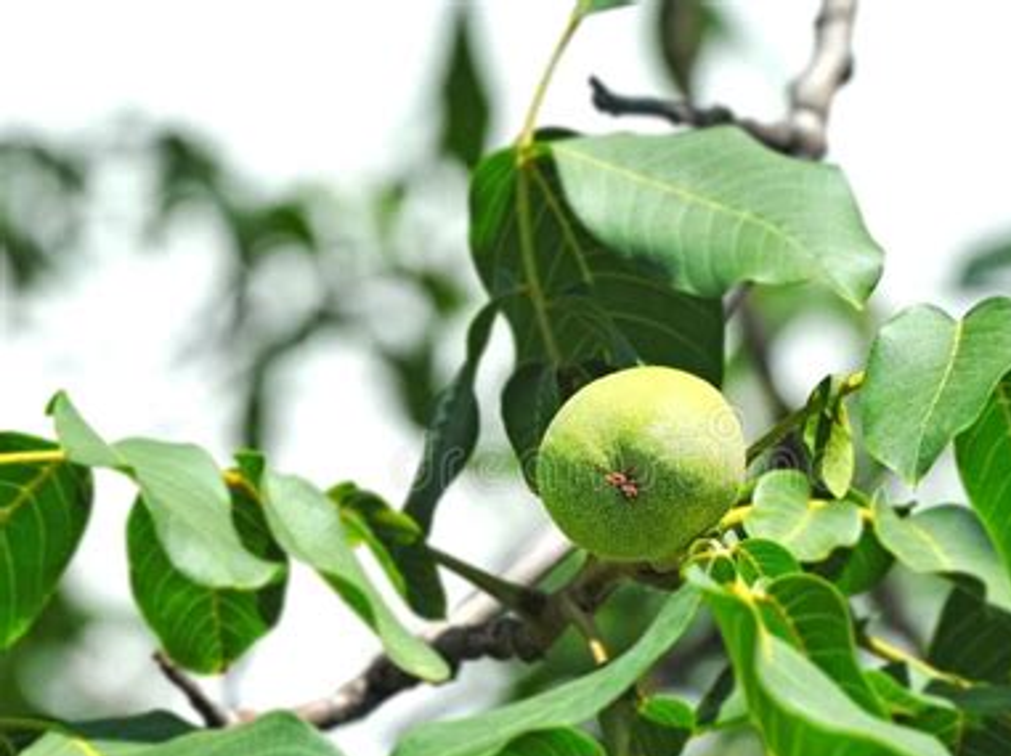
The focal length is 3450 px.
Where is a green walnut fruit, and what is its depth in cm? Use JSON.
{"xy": [640, 462], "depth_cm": 68.7}
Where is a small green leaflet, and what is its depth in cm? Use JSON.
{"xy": [720, 213], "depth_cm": 80.8}
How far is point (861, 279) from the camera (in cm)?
77.5
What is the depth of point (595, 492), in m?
0.690
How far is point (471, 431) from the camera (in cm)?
84.9
